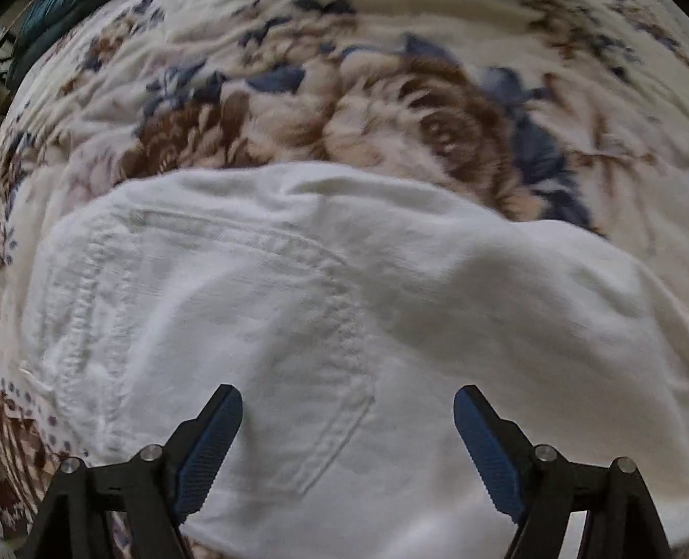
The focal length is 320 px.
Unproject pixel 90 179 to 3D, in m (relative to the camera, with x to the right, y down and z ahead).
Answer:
(-0.212, -0.088, 0.190)

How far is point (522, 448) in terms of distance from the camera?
2.70 inches

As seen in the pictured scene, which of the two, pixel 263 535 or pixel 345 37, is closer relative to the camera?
pixel 263 535

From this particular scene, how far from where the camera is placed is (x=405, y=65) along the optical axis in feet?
0.578

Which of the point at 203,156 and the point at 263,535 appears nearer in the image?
the point at 263,535

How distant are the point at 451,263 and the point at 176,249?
0.427 feet

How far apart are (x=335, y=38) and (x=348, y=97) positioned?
0.228 ft

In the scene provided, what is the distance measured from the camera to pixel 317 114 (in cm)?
17.2

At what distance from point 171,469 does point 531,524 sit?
88 millimetres

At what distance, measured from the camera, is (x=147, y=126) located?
0.618ft

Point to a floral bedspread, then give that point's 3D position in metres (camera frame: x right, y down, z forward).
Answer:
(395, 107), at (0.031, -0.106, 0.171)

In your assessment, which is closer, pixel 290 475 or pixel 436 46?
pixel 290 475

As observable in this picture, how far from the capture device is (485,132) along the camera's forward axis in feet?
0.556

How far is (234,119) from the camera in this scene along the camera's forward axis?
0.580 feet

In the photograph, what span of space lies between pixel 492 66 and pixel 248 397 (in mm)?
263

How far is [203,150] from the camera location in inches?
6.92

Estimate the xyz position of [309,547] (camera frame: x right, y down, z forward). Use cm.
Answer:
(-1.6, 12.0, 10.2)

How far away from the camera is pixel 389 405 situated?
0.401ft
